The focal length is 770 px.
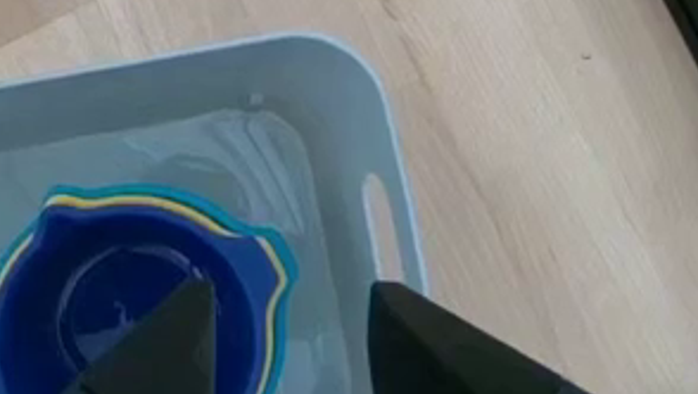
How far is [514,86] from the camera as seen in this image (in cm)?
29.9

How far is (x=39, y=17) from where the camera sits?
0.856 feet

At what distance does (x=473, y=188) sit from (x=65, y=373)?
6.24 inches

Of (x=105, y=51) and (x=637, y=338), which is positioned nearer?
(x=105, y=51)

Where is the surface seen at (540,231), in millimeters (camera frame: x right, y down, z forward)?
(69, 13, 299)

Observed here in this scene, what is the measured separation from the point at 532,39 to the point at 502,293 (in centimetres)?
9.5

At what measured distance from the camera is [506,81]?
0.979ft

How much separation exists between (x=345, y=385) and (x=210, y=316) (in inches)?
7.67

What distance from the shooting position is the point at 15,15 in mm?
259

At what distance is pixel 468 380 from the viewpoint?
0.075 m

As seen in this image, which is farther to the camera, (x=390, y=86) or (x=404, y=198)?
(x=390, y=86)

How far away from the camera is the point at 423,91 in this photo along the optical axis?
29.1 centimetres

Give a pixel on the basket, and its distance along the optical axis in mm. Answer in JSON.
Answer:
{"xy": [359, 162], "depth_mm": 234}

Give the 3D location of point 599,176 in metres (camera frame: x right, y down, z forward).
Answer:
(0.091, -0.008, 0.305)

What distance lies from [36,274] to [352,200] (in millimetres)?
100

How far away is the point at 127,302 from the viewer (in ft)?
0.775

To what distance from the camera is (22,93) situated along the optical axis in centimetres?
19.2

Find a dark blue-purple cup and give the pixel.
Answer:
(100,326)
